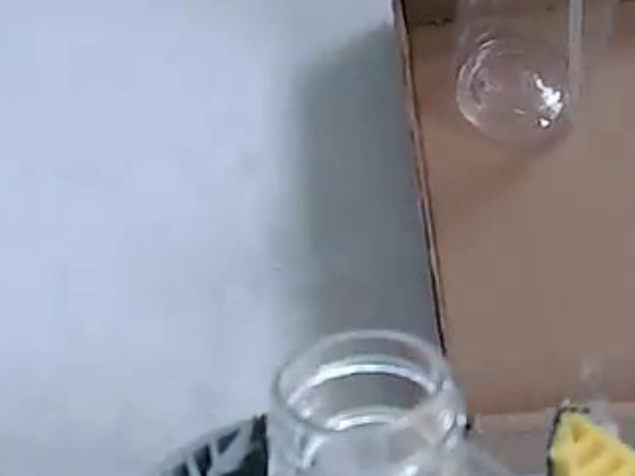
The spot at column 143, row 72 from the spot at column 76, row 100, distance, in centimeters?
Just about 2.3 centimeters.
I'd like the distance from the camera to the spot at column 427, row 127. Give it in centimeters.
Somewhere near 27.4 centimeters.
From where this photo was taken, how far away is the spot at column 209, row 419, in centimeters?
Maybe 23.6 centimeters.
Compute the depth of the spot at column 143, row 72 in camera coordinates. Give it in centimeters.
The camera is 29.1 centimeters from the spot at column 143, row 72.
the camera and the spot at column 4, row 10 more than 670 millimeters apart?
no
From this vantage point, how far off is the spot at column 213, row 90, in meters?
It's 0.285 meters away.
